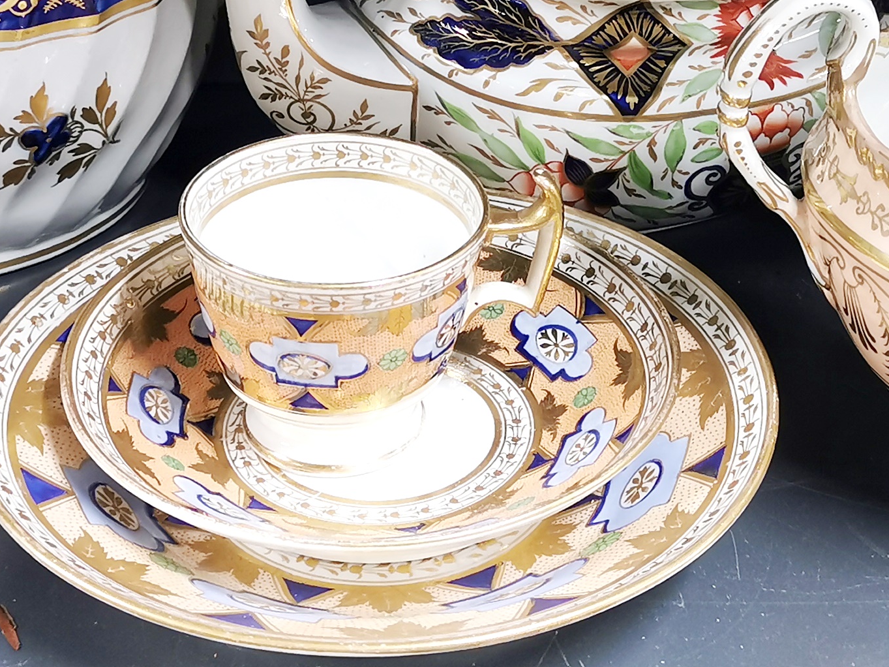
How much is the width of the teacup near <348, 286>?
8.3 centimeters
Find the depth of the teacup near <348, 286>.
52.5 centimeters
